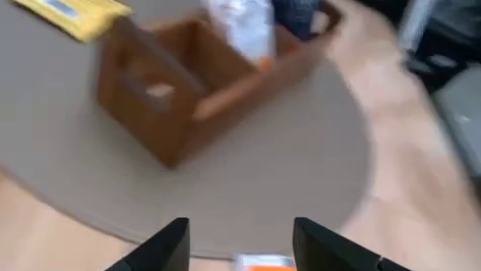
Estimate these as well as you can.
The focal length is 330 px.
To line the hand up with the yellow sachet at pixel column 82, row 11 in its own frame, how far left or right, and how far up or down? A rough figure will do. Left 0.12 m, then up 0.09 m
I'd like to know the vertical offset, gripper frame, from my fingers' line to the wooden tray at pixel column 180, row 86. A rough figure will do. Up 0.04 m
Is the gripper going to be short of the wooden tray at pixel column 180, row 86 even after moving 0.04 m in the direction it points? Yes
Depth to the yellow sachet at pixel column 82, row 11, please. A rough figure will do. Roughly 0.27 m
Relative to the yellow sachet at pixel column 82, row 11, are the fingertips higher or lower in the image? Lower
